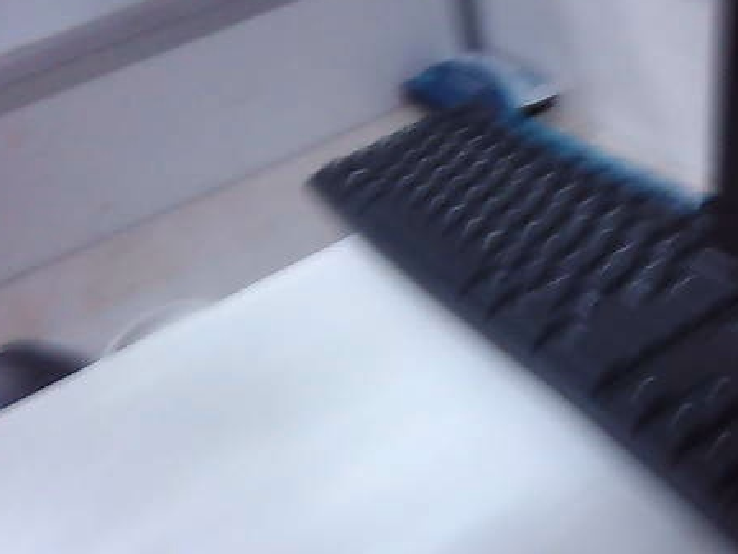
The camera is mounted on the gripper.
### What is the distance between the camera and pixel (x=23, y=423) in m?
0.420

### Does pixel (x=572, y=79) sit beyond the 0.3 m mark from the camera? (Y/N)
Y

### I'd like to know which is nearer the camera: pixel (x=636, y=472) or pixel (x=224, y=355).
pixel (x=636, y=472)

### Say how far pixel (x=224, y=355) is from pixel (x=497, y=66). Measure in m.
0.421

### What depth does the camera see pixel (x=367, y=475) at in m?
0.327

